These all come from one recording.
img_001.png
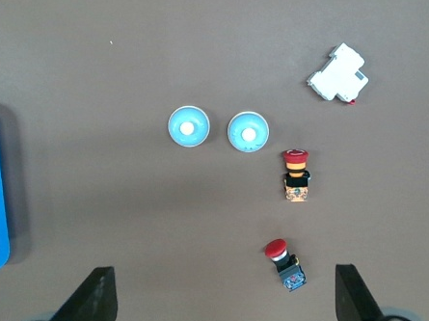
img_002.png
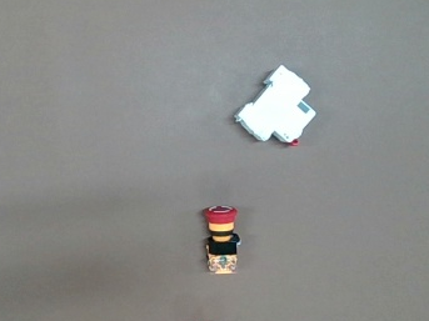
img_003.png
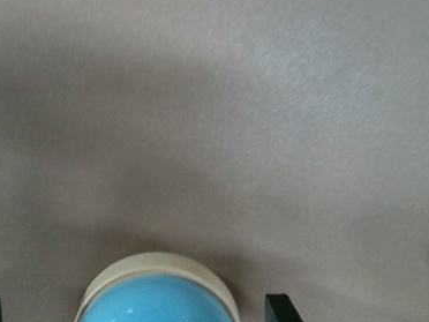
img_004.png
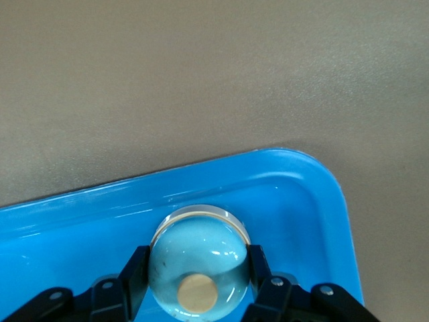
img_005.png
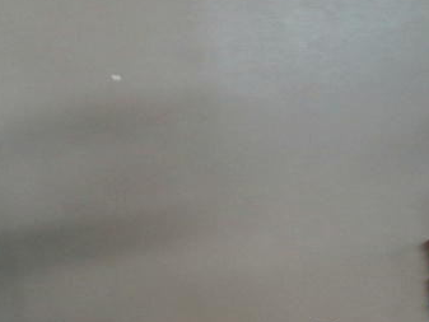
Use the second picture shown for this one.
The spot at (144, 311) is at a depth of 59.3 cm.
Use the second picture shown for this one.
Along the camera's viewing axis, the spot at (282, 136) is 56.5 cm out.
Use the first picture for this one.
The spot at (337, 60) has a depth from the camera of 52.0 cm.
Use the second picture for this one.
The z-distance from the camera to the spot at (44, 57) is 56.3 cm.
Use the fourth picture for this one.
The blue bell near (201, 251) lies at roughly 13.1 cm from the camera.
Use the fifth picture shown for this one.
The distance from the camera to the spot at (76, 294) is 45.2 cm.
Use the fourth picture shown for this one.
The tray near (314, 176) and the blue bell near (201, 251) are 6.9 cm apart.
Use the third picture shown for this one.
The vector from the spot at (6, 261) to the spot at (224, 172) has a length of 9.0 cm.
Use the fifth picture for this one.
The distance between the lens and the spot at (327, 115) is 42.9 cm.
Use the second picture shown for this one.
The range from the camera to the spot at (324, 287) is 61.5 cm.
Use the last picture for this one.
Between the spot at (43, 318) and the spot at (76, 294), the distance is 4.0 cm.
